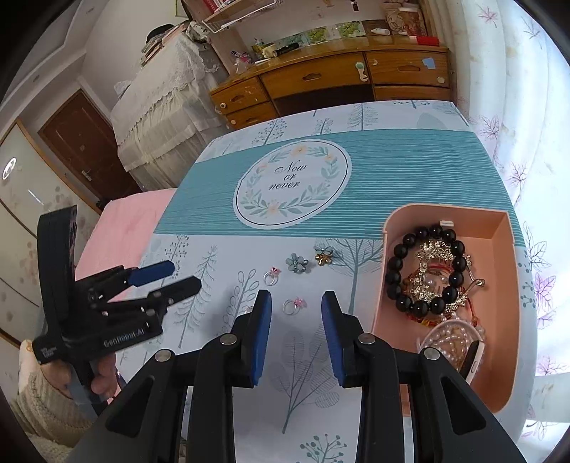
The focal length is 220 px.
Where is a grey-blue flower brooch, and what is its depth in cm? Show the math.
Pixel: (296, 264)
Opposite edges: (286, 258), (306, 269)
Apparent span = √((306 − 286)² + (269 − 258)²) = 23 px
True span ≈ 2.7 cm
Distance = focal length × true span ÷ apparent span = 220 × 2.7 ÷ 23 = 25.8 cm
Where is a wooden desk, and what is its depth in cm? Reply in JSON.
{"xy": [321, 82], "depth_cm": 75.7}
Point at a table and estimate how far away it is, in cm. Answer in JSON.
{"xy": [410, 171], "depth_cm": 25.9}
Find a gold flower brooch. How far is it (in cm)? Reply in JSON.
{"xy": [323, 257], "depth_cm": 23.8}
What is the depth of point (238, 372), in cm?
6.7
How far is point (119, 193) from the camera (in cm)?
215.0
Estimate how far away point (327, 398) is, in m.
0.16
